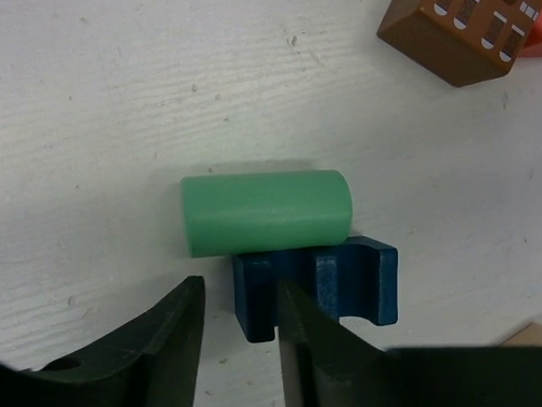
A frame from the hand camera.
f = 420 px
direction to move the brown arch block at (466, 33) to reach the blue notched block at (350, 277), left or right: left
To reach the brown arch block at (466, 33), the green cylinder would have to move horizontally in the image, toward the right.
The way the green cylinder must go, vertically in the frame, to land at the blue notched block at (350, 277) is down.
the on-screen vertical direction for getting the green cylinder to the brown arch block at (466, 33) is up
